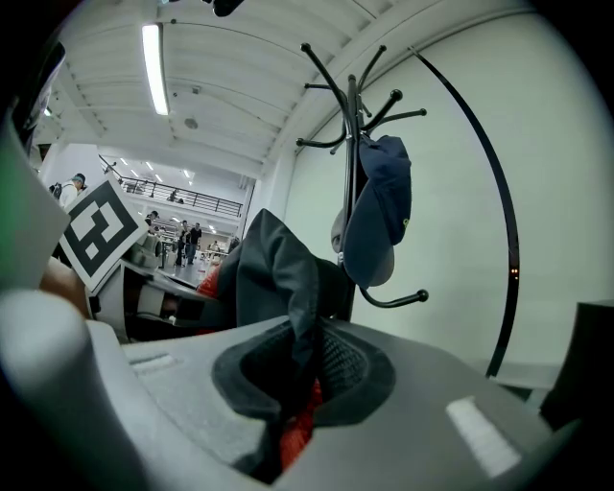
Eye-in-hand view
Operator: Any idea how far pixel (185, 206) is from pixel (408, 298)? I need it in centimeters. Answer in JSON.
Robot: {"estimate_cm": 765.5}
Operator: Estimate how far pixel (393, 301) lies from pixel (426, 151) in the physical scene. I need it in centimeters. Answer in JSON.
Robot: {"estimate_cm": 64.0}
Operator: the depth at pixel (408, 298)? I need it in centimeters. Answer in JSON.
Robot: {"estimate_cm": 20.0}
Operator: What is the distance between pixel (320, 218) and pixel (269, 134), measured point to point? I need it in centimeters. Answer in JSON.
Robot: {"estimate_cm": 191.0}
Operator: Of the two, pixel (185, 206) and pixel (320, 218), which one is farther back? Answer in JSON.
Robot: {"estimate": "pixel (185, 206)"}
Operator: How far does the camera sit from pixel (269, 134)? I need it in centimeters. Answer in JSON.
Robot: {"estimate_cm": 192.8}
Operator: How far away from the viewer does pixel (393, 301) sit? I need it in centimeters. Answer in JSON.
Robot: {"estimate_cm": 20.7}
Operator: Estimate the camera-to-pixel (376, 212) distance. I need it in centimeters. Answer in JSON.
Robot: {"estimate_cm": 16.3}
